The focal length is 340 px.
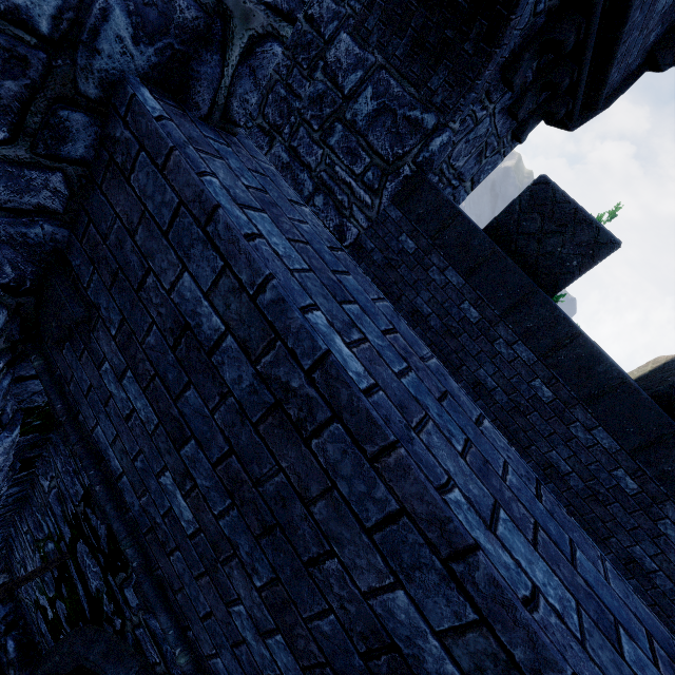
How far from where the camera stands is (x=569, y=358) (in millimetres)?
4066

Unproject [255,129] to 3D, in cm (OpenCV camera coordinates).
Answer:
(-192, -490, 795)

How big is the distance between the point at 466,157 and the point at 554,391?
4034 millimetres

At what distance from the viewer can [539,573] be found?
52.7 inches

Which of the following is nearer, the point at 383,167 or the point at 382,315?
the point at 382,315

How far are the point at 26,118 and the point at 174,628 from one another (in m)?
3.41

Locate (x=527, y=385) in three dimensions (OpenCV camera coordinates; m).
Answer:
(2.45, 0.62, 4.34)

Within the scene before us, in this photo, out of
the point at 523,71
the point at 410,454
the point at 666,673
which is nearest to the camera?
the point at 410,454

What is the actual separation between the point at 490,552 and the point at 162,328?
2.02m

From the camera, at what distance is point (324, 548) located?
1640mm

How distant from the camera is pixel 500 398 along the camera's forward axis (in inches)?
178

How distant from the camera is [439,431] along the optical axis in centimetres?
156

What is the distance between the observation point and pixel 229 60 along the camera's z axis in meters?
2.07

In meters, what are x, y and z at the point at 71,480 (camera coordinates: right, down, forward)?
(-3.49, 1.87, 4.42)

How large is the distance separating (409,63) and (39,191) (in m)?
4.57

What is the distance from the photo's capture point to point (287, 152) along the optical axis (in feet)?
18.6

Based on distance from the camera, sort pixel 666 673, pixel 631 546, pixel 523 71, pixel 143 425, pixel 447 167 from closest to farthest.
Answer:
pixel 666 673, pixel 143 425, pixel 631 546, pixel 523 71, pixel 447 167

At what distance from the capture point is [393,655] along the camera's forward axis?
4.97 ft

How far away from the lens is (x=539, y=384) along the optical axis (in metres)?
4.27

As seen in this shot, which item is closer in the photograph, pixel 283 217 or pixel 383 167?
pixel 283 217

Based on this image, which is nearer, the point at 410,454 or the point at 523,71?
the point at 410,454

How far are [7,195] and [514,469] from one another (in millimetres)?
3393

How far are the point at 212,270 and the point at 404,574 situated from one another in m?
1.68
